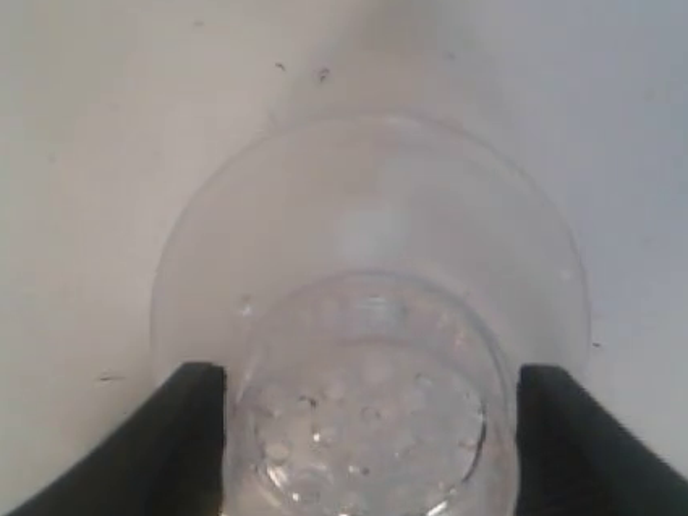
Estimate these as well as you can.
**Question:** What is the distance between the camera and the point at (682, 321)?
1) 11.7 centimeters
2) 19.1 centimeters
**Answer:** 2

**Question:** Give me the range from the camera to the point at (54, 7).
1) 11.3 centimeters
2) 17.7 centimeters
**Answer:** 2

**Question:** How far off is the point at (588, 258) from whoever took this picture?
1) 18.8 centimeters
2) 12.2 centimeters
**Answer:** 1

**Question:** How far do you reckon the point at (479, 75) is from the point at (54, 7)?
1) 9.7 centimeters
2) 15.1 centimeters
**Answer:** 1

**Question:** Given the point at (599, 497) and the point at (479, 75), return the one closer to the camera.
1) the point at (599, 497)
2) the point at (479, 75)
**Answer:** 1

**Question:** Range to the point at (583, 76)?
1) 17.5 centimeters
2) 9.7 centimeters
**Answer:** 1

